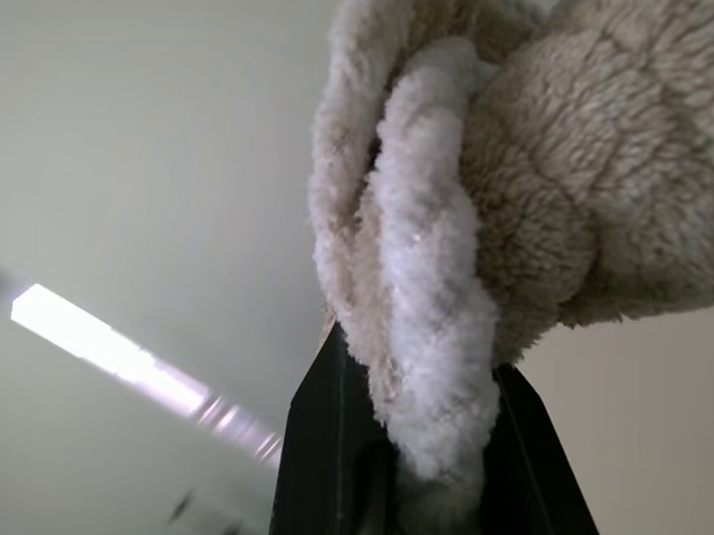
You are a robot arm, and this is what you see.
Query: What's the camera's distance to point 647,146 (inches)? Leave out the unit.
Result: 2.3
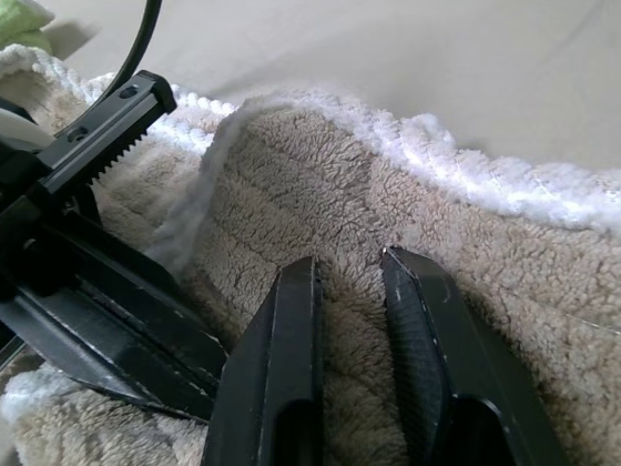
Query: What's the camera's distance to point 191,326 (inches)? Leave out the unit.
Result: 3.7
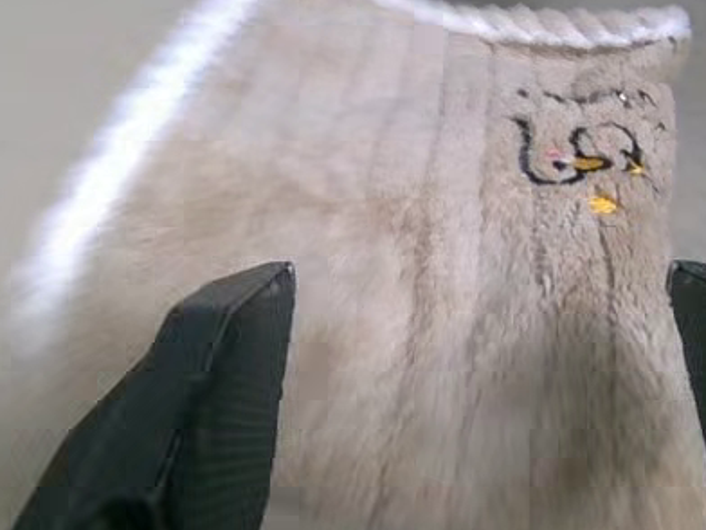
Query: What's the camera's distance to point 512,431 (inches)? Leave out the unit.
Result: 4.8
